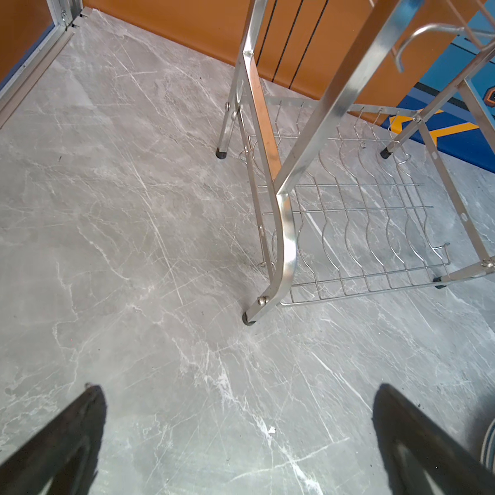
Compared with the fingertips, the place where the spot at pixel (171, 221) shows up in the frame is higher.
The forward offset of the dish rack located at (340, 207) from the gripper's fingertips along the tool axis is 13.8 inches.
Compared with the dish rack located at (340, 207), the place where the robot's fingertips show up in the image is lower.
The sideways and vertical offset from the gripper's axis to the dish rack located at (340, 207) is 6.3 inches right and 2.4 inches down.
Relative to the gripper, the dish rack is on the right.
